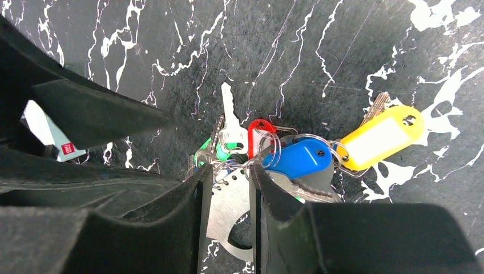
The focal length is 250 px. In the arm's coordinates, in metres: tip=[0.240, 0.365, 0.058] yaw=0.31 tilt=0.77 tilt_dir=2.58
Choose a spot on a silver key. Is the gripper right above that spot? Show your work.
Silver key: at (232, 134)
Going straight down, the gripper lands at: (258, 150)
Gap right in the image: about -0.021 m
Gap up in the image: about 0.009 m
Image right, in the arm's axes = (cos(yaw), sin(yaw)) = (cos(0.31), sin(0.31)) = (0.952, 0.305)
Image up, in the arm's axes = (-sin(yaw), cos(yaw)) = (-0.305, 0.952)
Move = gap right * image right + gap up * image up = -0.021 * (0.952, 0.305) + 0.009 * (-0.305, 0.952) = (-0.023, 0.002) m
New position = tip + move = (0.240, 0.365) + (-0.023, 0.002) = (0.217, 0.367) m
Distance to move = sqrt((-0.023)^2 + 0.002^2) = 0.023 m
Lined up (within 0.02 m)? 0.023 >= 0.02, so no
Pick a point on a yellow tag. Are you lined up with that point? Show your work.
Yellow tag: at (394, 129)
Going straight down, the gripper lands at: (258, 150)
Gap right in the image: about 0.081 m
Gap up in the image: about 0.028 m
Image right, in the arm's axes = (cos(yaw), sin(yaw)) = (cos(0.31), sin(0.31)) = (0.952, 0.305)
Image up, in the arm's axes = (-sin(yaw), cos(yaw)) = (-0.305, 0.952)
Move = gap right * image right + gap up * image up = 0.081 * (0.952, 0.305) + 0.028 * (-0.305, 0.952) = (0.069, 0.051) m
New position = tip + move = (0.240, 0.365) + (0.069, 0.051) = (0.309, 0.416) m
Distance to move = sqrt(0.069^2 + 0.051^2) = 0.086 m
Lined up (within 0.02 m)? 0.086 >= 0.02, so no
